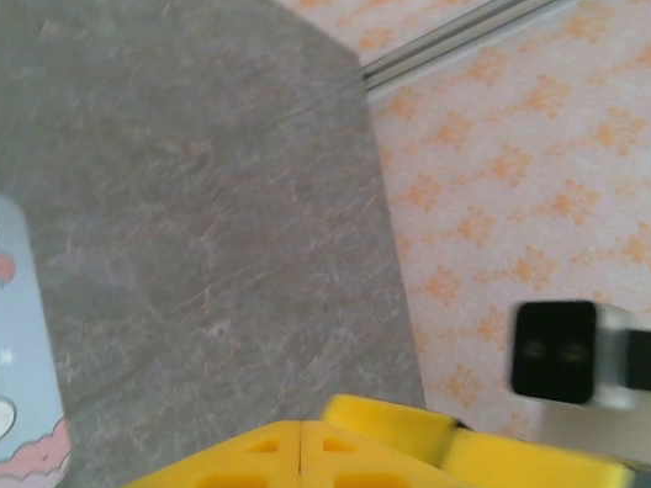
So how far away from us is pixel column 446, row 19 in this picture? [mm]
691 mm
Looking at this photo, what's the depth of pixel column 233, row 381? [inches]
15.1 in
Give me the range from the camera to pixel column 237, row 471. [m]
0.069 m
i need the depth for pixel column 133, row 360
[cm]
31.5 cm
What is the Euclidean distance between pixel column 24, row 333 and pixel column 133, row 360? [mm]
127 mm
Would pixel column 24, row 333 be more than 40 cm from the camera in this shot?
no
